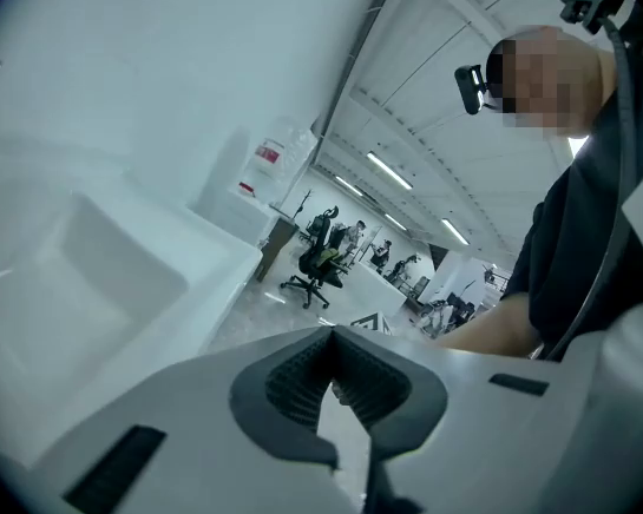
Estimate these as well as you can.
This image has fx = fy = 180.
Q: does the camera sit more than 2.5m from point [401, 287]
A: yep
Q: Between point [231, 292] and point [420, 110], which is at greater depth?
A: point [420, 110]
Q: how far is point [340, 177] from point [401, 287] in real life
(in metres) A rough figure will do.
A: about 3.5m
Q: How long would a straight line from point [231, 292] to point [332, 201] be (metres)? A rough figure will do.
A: about 4.7m
